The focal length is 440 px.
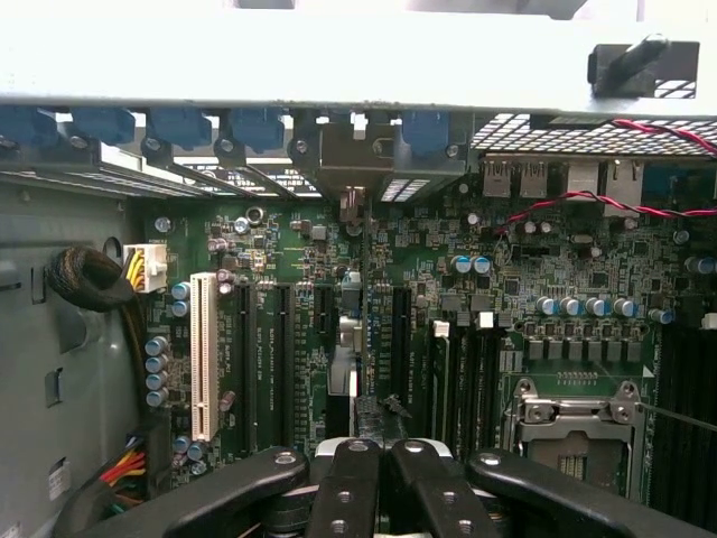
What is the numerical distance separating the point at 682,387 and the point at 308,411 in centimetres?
20.1

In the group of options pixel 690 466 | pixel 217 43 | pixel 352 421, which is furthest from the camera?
pixel 690 466

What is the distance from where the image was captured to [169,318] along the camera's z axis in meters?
0.233

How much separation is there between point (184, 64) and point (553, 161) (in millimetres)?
174

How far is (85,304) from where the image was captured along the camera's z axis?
0.173 meters

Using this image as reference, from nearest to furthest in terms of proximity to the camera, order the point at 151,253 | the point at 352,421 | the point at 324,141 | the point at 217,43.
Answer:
1. the point at 217,43
2. the point at 324,141
3. the point at 352,421
4. the point at 151,253

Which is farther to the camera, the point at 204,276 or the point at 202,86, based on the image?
the point at 204,276

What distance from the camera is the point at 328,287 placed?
0.229 metres

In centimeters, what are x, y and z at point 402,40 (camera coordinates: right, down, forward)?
(0.8, -4.1, 7.7)

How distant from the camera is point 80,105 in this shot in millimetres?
82

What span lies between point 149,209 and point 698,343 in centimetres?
29.7

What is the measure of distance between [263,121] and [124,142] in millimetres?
40

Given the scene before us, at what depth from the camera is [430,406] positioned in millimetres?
234

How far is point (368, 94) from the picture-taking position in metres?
0.078

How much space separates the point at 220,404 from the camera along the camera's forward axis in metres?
0.230

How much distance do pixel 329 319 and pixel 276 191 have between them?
0.074 m

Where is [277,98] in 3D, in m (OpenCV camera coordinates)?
(-0.014, -0.031, 0.078)

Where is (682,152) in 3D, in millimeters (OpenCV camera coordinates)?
(139, -52, 186)

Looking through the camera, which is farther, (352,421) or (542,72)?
(352,421)

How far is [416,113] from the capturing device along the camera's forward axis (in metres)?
0.104

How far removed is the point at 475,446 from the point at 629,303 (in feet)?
0.359

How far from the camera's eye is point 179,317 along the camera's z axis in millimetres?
232
